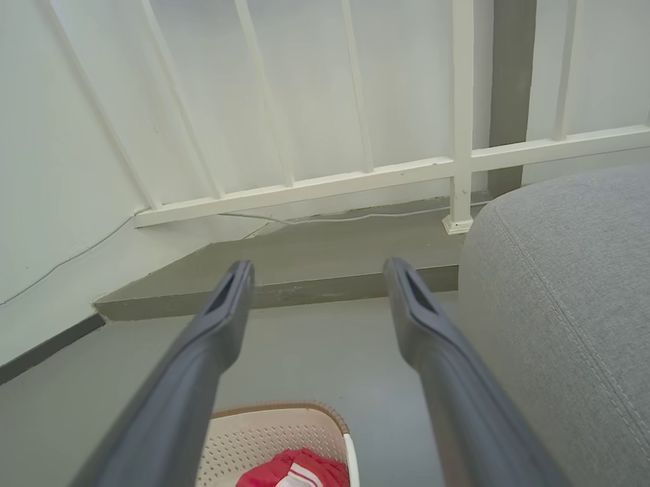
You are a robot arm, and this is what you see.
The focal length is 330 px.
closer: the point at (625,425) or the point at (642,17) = point at (625,425)
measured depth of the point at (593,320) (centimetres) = 26.2
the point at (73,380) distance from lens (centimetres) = 76.3
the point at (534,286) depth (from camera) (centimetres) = 32.3
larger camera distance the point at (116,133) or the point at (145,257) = point at (145,257)
